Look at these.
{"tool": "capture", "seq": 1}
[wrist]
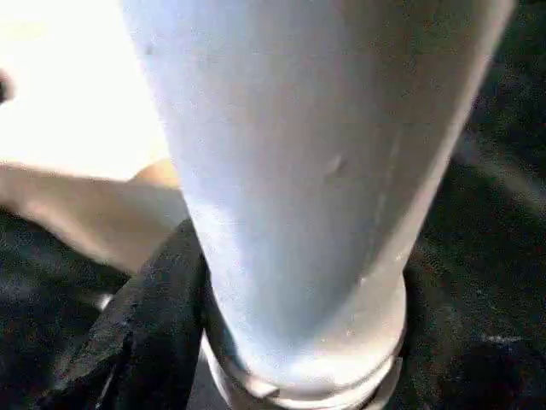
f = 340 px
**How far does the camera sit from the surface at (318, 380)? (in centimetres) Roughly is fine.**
8

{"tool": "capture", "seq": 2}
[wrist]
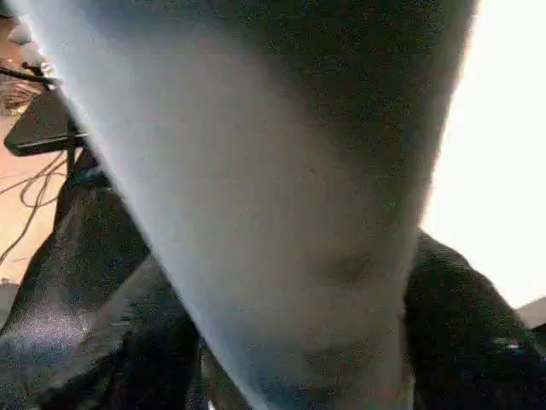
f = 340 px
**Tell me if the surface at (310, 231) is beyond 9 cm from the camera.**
No.

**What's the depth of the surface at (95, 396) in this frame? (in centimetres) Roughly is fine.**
6

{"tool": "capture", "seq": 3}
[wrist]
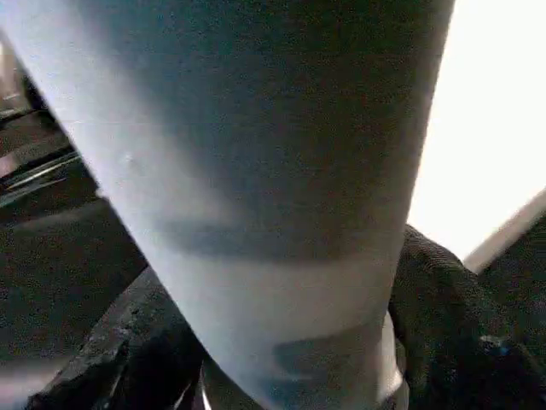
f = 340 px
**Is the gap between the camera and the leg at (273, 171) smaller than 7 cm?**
Yes.

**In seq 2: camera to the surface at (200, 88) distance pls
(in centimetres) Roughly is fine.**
4

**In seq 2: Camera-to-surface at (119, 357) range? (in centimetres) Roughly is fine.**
6

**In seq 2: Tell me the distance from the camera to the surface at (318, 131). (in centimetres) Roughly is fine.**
4

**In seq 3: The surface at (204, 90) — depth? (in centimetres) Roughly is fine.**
4

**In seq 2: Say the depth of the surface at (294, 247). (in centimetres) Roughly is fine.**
5

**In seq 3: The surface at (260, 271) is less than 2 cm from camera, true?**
No.

